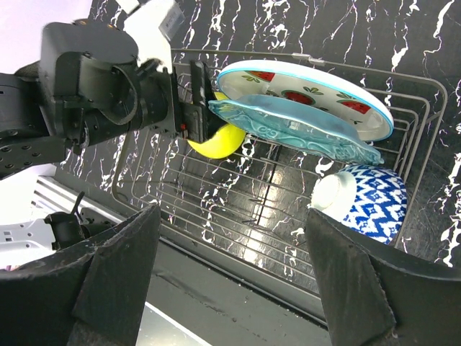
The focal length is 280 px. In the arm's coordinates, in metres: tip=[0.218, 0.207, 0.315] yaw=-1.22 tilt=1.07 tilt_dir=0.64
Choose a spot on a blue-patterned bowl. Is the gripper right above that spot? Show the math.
Blue-patterned bowl: pixel (364, 197)
Going straight down, the gripper lands at: (327, 212)
Error right in the image ≈ 0.056 m
Error up in the image ≈ 0.014 m
Image right, in the arm's axes = (cos(yaw), sin(yaw)) = (cos(-1.22), sin(-1.22)) = (0.344, -0.939)
Image up, in the arm's axes = (-sin(yaw), cos(yaw)) = (0.939, 0.344)
Move = error right × image right + error up × image up = 0.056 × (0.344, -0.939) + 0.014 × (0.939, 0.344) = (0.032, -0.048) m
New position = tip + move = (0.218, 0.207) + (0.032, -0.048) = (0.250, 0.159) m
Distance to move = √(0.032² + (-0.048)²) = 0.058 m
Lined up (within 0.02 m)? 0.058 ≥ 0.02, so no
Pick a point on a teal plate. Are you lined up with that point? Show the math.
Teal plate: pixel (305, 122)
Going straight down, the gripper lands at: (327, 212)
Error right in the image ≈ 0.020 m (measured in the arm's xy plane; from this camera angle, the point appears left of the landing spot)
Error up in the image ≈ 0.072 m
Image right, in the arm's axes = (cos(yaw), sin(yaw)) = (cos(-1.22), sin(-1.22)) = (0.344, -0.939)
Image up, in the arm's axes = (-sin(yaw), cos(yaw)) = (0.939, 0.344)
Move = error right × image right + error up × image up = 0.020 × (0.344, -0.939) + 0.072 × (0.939, 0.344) = (0.074, 0.006) m
New position = tip + move = (0.218, 0.207) + (0.074, 0.006) = (0.292, 0.213) m
Distance to move = √(0.074² + 0.006²) = 0.074 m
Lined up (within 0.02 m)? 0.074 ≥ 0.02, so no
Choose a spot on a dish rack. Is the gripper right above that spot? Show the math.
Dish rack: pixel (234, 210)
Going straight down, the gripper lands at: (327, 212)
Error right in the image ≈ -0.151 m
Error up in the image ≈ 0.003 m
Image right, in the arm's axes = (cos(yaw), sin(yaw)) = (cos(-1.22), sin(-1.22)) = (0.344, -0.939)
Image up, in the arm's axes = (-sin(yaw), cos(yaw)) = (0.939, 0.344)
Move = error right × image right + error up × image up = -0.151 × (0.344, -0.939) + 0.003 × (0.939, 0.344) = (-0.049, 0.143) m
New position = tip + move = (0.218, 0.207) + (-0.049, 0.143) = (0.169, 0.350) m
Distance to move = √((-0.049)² + 0.143²) = 0.151 m
Lined up (within 0.02 m)? 0.151 ≥ 0.02, so no
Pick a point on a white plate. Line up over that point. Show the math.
White plate: pixel (287, 84)
Going straight down, the gripper lands at: (327, 212)
Error right in the image ≈ -0.011 m
Error up in the image ≈ 0.137 m
Image right, in the arm's axes = (cos(yaw), sin(yaw)) = (cos(-1.22), sin(-1.22)) = (0.344, -0.939)
Image up, in the arm's axes = (-sin(yaw), cos(yaw)) = (0.939, 0.344)
Move = error right × image right + error up × image up = -0.011 × (0.344, -0.939) + 0.137 × (0.939, 0.344) = (0.125, 0.057) m
New position = tip + move = (0.218, 0.207) + (0.125, 0.057) = (0.343, 0.264) m
Distance to move = √(0.125² + 0.057²) = 0.137 m
Lined up before the move (within 0.02 m)? 0.137 ≥ 0.02, so no
